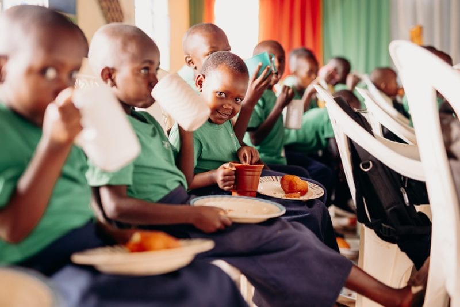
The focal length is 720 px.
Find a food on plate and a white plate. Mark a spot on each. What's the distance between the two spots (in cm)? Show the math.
Food on plate: at (151, 241), depth: about 116.5 cm
White plate: at (142, 258), depth: about 110.0 cm
Difference in the image plane: about 2.0 cm
Depth difference = 116.5 - 110.0 = 6.5 cm
Distance = sqrt(difference in the image plane^2 + depth difference^2) = sqrt(2.0^2 + 6.5^2) = 6.8 cm
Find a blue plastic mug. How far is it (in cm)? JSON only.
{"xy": [262, 60], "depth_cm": 221.9}
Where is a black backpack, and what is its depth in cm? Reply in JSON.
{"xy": [388, 200], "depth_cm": 174.0}
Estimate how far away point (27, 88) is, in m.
1.18
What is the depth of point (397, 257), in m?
1.84
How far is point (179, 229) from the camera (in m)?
1.46
